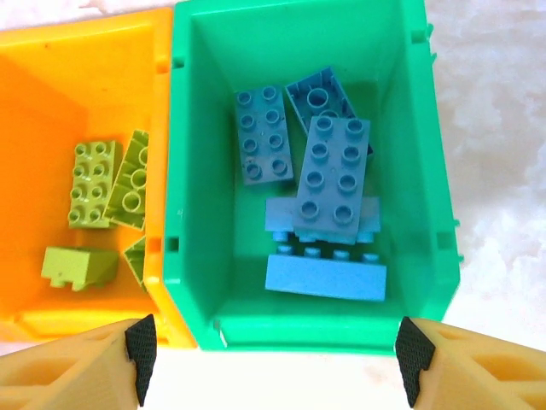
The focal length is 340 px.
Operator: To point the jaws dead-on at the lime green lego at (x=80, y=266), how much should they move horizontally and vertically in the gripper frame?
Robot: Left by 11.9cm, then down by 5.0cm.
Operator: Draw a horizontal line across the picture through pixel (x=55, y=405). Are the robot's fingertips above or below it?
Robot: Above.
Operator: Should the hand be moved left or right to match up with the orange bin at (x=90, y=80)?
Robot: Left.
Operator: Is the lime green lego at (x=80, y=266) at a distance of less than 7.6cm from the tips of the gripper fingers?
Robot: Nope.
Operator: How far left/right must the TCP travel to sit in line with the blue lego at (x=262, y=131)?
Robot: Left by 0.7cm.
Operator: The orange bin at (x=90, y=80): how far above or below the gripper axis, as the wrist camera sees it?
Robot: Up by 5.3cm.
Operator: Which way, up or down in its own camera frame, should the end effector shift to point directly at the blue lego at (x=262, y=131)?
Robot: Up.
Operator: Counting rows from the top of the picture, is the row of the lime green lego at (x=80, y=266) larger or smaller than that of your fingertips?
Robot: Smaller.
